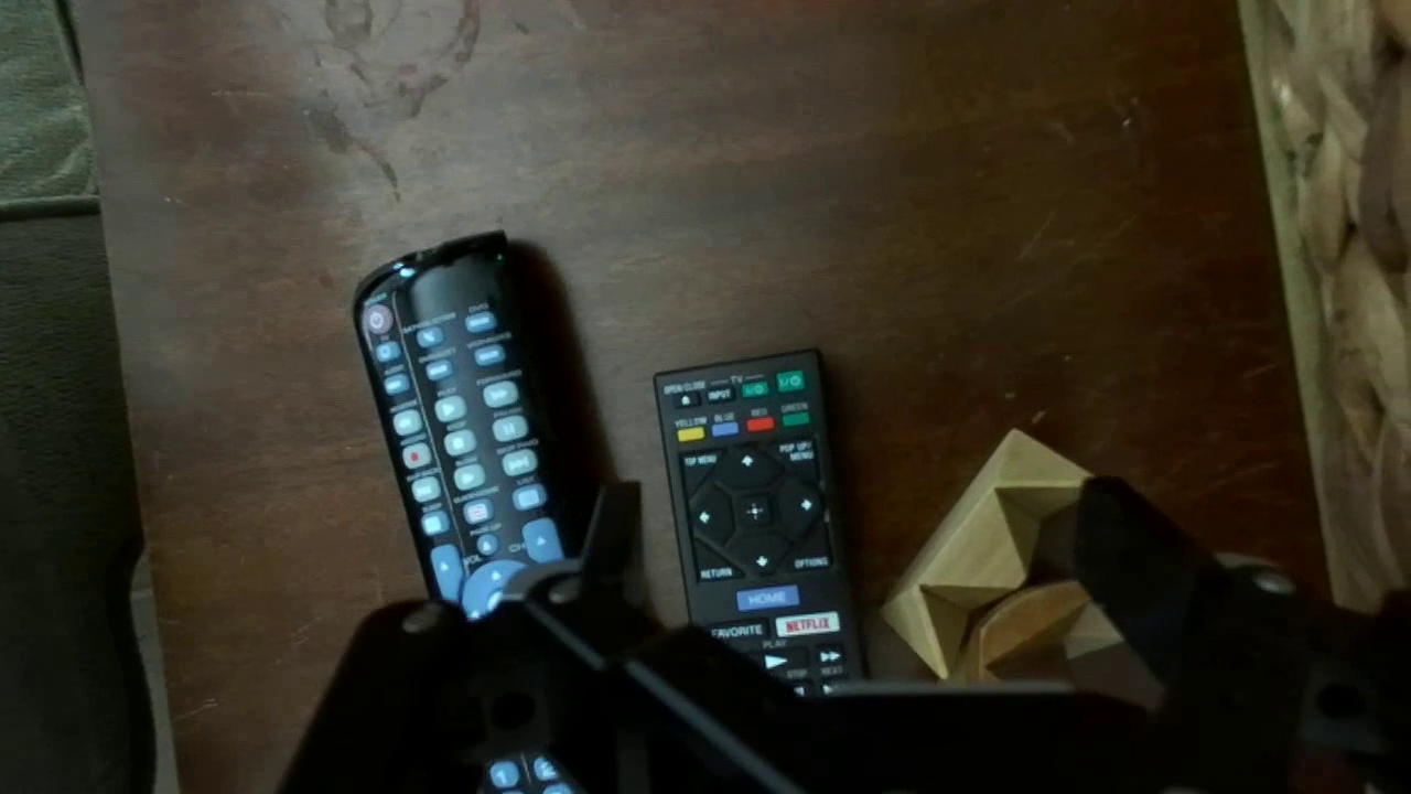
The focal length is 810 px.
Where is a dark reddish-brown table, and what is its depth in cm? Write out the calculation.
Pixel: (882, 199)
Opposite edges: (129, 402), (1271, 234)
Size in the image = sqrt((1271 - 129)^2 + (402 - 234)^2) = 1154 px
Actual size ≈ 34.2 cm
Distance from the camera = focal length * actual size / size in the image = 810 * 34.2 / 1154 = 24.0 cm
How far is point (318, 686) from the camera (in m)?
0.259
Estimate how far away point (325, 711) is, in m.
0.091
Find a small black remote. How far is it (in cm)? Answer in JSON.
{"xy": [750, 496], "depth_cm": 21.2}
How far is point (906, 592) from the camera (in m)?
0.209
